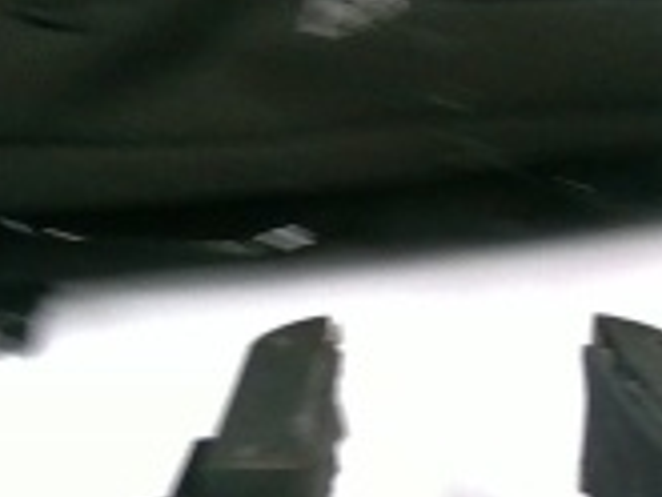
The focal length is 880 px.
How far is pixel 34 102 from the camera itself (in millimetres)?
154

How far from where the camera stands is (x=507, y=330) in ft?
0.494

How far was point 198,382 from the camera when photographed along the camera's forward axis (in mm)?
152

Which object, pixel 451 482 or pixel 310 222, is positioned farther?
pixel 310 222

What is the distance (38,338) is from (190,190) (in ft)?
0.133

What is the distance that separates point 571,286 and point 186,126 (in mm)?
73

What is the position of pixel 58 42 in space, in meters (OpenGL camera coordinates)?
(-0.046, 0.035, -0.156)

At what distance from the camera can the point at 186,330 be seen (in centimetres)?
16.0

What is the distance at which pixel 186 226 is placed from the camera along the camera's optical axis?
166 mm

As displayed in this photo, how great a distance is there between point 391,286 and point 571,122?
0.141 feet

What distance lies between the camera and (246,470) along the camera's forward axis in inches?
2.79

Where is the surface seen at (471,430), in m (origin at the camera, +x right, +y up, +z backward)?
(0.023, -0.030, -0.140)

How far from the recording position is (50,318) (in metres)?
0.165

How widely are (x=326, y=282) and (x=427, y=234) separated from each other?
2.1cm

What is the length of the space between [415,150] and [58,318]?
0.073 m

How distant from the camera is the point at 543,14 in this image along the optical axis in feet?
0.507

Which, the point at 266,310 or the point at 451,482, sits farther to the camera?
the point at 266,310

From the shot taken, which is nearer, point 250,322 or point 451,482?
point 451,482

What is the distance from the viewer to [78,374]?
0.156m

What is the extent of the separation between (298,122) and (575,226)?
0.055 metres

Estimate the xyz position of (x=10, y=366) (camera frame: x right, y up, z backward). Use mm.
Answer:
(-57, -22, -159)
